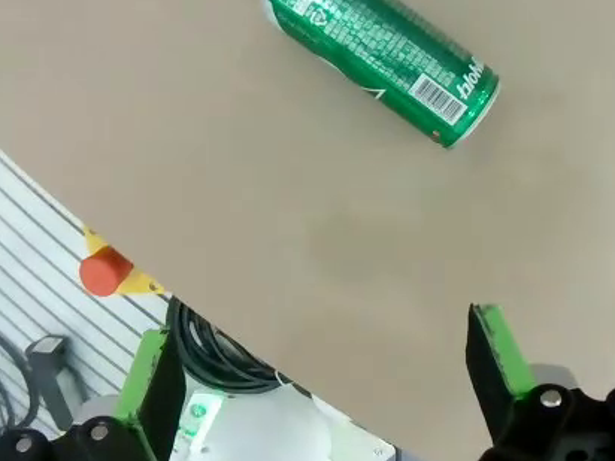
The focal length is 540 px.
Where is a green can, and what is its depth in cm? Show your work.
Pixel: (323, 2)
Endpoints: (352, 81), (406, 6)
Span in the image = sqrt((406 - 352)**2 + (81 - 6)**2) = 92 px
Physical span ~ 5.0 cm
Depth = focal length * physical span / span in the image = 540 * 5.0 / 92 = 29.3 cm
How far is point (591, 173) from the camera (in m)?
0.325
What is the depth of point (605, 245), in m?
0.334
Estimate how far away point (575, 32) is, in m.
0.309
